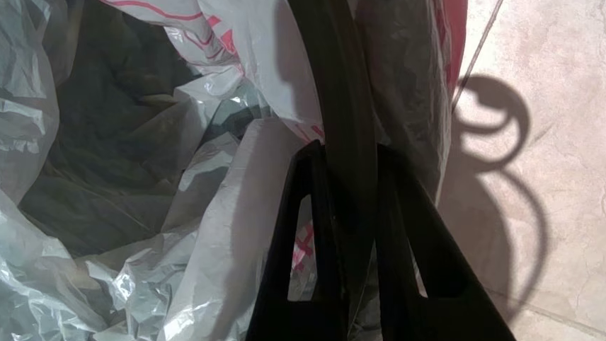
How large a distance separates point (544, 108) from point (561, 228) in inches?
4.26

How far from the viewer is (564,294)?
403 mm

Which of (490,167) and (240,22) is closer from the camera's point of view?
(240,22)

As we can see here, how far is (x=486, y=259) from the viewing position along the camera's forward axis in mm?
407

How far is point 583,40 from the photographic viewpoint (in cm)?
32.8

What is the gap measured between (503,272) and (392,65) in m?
0.359

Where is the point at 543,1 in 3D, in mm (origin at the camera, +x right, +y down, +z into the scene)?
(174, -123, 324)

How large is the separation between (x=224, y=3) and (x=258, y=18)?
1.1 cm

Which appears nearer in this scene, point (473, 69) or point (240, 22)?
point (240, 22)

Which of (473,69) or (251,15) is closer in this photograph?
(251,15)

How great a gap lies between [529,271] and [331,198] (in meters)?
0.363

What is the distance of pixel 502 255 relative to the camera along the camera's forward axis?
0.402m

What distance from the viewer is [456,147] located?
378 mm

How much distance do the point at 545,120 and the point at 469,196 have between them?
0.282 feet

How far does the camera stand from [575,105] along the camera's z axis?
0.344 meters

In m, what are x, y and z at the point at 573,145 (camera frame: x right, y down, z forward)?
(0.215, -0.020, 0.355)

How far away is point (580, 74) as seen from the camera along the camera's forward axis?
1.102ft

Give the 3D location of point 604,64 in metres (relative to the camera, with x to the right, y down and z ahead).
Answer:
(0.224, -0.079, 0.330)

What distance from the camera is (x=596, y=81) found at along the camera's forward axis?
1.100 ft

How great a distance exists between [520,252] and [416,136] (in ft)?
1.097

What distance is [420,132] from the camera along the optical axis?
118 mm
